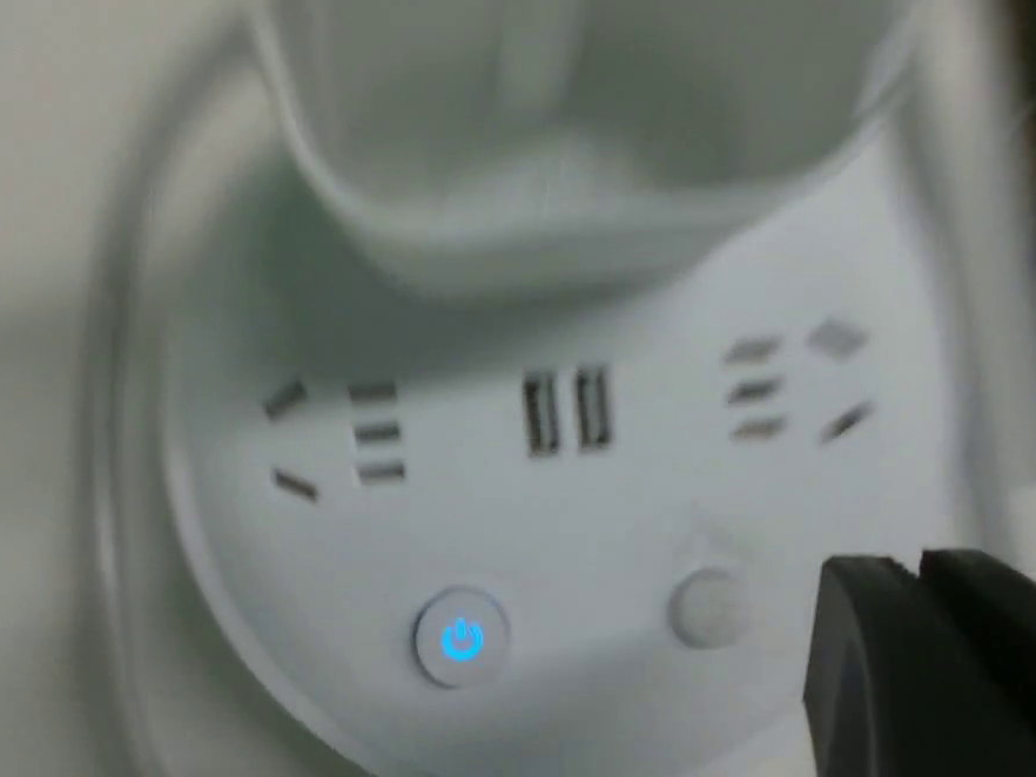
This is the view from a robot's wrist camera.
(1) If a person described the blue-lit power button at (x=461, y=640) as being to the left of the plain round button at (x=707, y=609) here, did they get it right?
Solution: Yes.
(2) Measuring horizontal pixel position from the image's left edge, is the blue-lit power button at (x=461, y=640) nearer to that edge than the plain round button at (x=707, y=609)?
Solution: Yes.
